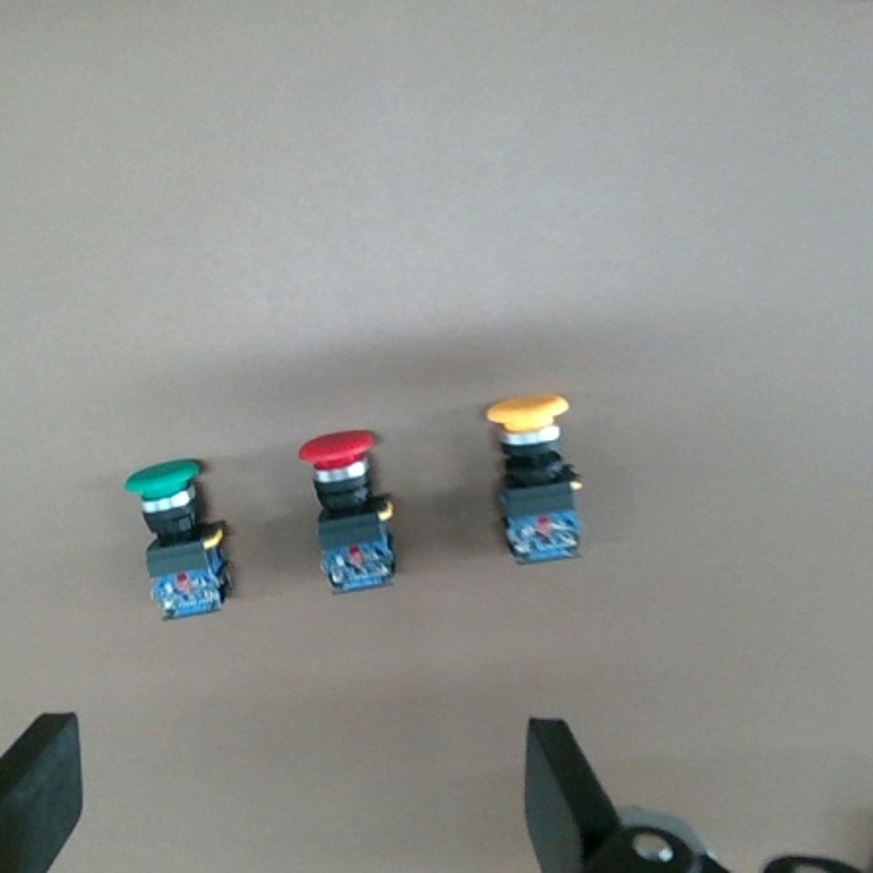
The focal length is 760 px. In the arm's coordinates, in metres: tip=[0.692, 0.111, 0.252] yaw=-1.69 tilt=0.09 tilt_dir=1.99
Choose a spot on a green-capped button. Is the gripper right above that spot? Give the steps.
Green-capped button: pixel (156, 482)
Where the gripper would land: (370, 504)
Offset right in the picture ≈ -0.107 m
Offset up in the picture ≈ 0.013 m
Picture right, in the arm's axes = (cos(yaw), sin(yaw)) = (cos(-1.69), sin(-1.69)) = (-0.119, -0.993)
Picture up, in the arm's axes = (-sin(yaw), cos(yaw)) = (0.993, -0.119)
Move = offset right · picture right + offset up · picture up = -0.107 · (-0.119, -0.993) + 0.013 · (0.993, -0.119) = (0.026, 0.105) m
Goal = tip + move = (0.692, 0.111) + (0.026, 0.105) = (0.718, 0.216) m
Length of the move = √(0.026² + 0.105²) = 0.108 m
Lined up (within 0.02 m)? 0.108 ≥ 0.02, so no
